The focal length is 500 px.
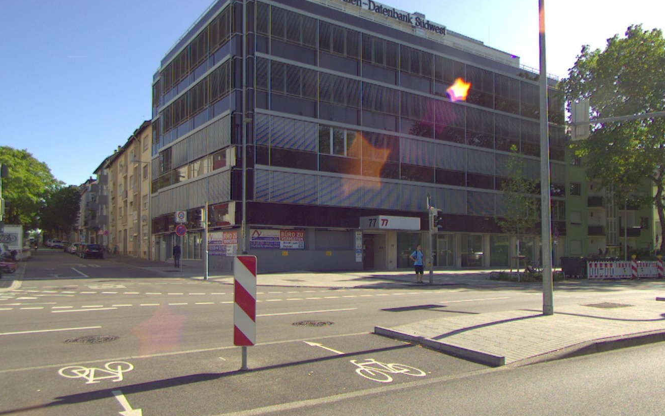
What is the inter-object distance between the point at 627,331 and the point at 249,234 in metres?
24.1

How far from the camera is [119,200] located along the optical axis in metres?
58.4

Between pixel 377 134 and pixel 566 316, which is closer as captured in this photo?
pixel 566 316

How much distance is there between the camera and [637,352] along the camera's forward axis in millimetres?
7171

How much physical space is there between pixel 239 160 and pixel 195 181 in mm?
5616

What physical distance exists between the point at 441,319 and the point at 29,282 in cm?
1498

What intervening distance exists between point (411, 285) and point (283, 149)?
14636 millimetres

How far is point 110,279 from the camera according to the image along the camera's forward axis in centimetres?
1864

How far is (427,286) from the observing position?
1885 cm

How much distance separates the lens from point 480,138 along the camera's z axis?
140ft

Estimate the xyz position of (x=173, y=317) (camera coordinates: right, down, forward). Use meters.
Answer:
(-3.12, 2.06, 9.37)

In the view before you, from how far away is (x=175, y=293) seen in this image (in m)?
14.2

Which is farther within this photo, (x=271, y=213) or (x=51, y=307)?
(x=271, y=213)

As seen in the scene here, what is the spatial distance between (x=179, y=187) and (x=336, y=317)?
29495mm

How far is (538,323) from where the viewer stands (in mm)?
8374

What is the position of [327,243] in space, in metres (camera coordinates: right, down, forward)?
(-0.43, 2.35, 33.73)

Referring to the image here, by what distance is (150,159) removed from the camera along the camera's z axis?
143 feet

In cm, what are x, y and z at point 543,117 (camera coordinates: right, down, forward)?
(410, -169, 1030)

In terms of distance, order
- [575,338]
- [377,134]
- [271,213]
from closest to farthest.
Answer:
[575,338], [271,213], [377,134]

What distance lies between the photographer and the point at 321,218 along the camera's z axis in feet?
107

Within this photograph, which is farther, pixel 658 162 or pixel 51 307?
pixel 658 162

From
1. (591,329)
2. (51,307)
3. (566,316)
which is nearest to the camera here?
(591,329)

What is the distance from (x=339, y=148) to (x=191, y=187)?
1086 centimetres
